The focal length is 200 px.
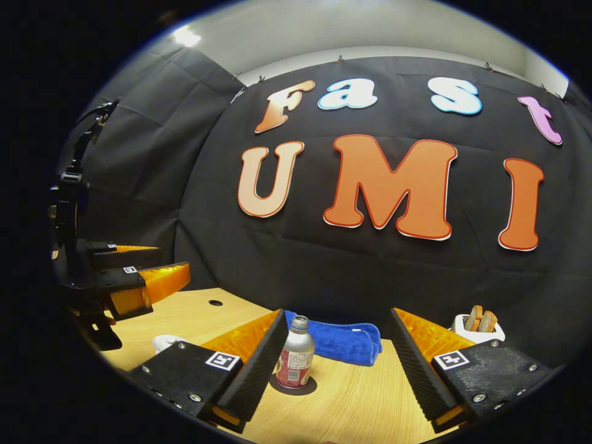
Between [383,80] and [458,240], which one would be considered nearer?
[458,240]

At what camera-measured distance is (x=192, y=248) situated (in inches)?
33.08

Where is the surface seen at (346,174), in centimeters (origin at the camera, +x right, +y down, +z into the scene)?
(13.2, -14.7, 50.9)

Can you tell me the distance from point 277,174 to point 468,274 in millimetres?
654

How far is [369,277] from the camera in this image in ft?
1.54

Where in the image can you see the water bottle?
(294, 361)

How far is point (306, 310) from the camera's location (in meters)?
0.57

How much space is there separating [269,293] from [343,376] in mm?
406

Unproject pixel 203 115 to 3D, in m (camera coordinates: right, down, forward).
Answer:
(-0.606, -0.712, 0.941)

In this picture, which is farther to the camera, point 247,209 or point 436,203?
point 247,209

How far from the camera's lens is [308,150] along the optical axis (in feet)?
1.98

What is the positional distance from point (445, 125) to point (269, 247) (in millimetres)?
696

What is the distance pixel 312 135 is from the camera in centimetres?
61.3

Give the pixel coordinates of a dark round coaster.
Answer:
(297,388)

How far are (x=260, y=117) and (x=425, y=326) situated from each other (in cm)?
100.6

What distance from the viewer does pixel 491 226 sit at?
11.49 inches

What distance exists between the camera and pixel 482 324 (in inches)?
8.34

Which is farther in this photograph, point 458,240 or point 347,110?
point 347,110

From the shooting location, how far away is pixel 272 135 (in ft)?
2.39

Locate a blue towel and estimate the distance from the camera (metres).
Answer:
(341, 343), 0.420 metres
